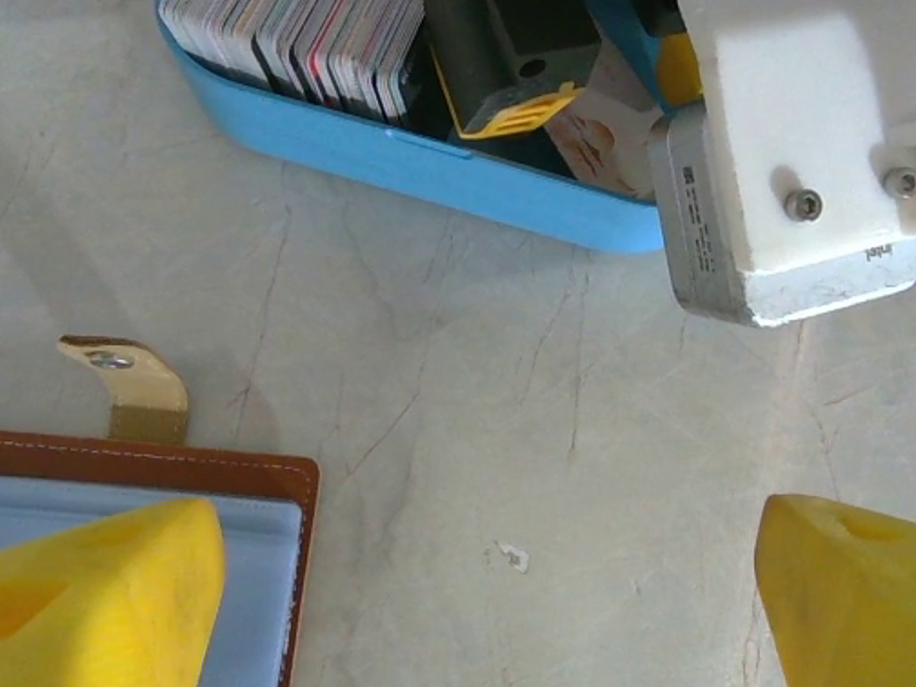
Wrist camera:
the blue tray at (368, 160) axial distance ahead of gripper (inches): 6
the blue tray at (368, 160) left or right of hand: left
